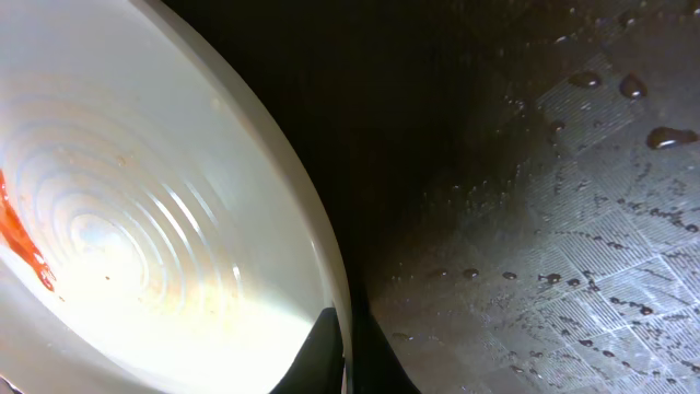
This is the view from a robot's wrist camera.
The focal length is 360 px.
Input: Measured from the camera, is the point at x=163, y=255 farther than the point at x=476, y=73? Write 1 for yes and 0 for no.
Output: 1
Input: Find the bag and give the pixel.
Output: I can't spot any bag.
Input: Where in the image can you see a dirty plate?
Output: x=153, y=208
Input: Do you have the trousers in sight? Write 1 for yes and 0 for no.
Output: 0
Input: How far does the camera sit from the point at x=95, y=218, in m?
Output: 0.114 m
